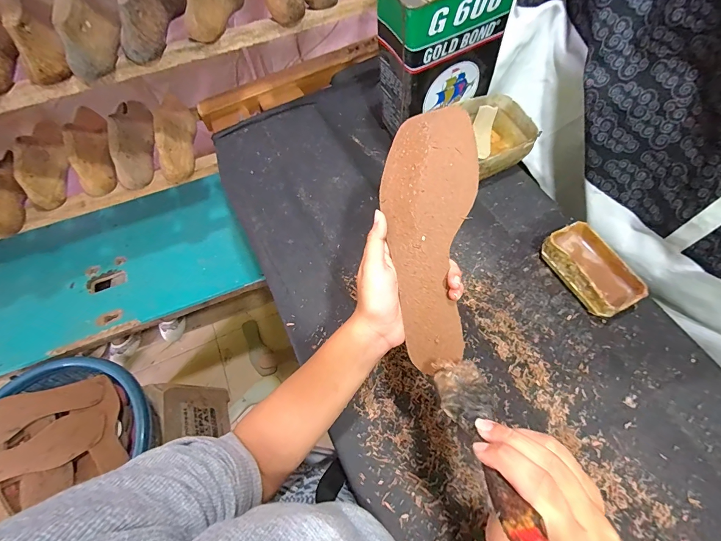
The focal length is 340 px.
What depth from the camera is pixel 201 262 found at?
87.7cm

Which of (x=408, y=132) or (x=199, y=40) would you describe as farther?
(x=199, y=40)

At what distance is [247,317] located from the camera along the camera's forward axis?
1.41m

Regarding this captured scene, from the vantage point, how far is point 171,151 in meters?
0.62

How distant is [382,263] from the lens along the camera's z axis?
0.30 metres

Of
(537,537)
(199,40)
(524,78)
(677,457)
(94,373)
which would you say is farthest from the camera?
(94,373)

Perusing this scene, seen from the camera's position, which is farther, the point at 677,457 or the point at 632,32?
the point at 632,32

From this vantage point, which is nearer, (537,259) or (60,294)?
(537,259)

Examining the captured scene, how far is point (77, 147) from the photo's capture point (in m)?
0.65

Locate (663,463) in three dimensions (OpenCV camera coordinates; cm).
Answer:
(35.6, 22.6, 40.2)

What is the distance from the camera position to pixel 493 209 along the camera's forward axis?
0.55m

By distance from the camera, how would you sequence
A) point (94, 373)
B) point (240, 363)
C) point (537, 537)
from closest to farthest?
point (537, 537)
point (94, 373)
point (240, 363)

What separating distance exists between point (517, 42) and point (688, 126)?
0.33 metres

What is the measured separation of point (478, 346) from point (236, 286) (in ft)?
1.96

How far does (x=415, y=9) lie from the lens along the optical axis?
421mm

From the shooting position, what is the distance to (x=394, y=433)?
16.20 inches

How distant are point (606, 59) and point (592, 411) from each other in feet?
1.75

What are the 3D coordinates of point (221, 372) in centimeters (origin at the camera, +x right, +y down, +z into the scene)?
(-54.9, 40.0, 135.1)

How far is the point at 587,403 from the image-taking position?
0.43m

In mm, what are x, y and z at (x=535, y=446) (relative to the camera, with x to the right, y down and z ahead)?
(102, 103, 200)

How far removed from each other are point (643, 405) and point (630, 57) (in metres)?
0.52

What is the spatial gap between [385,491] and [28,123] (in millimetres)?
1054

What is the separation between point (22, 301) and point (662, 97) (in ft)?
4.39
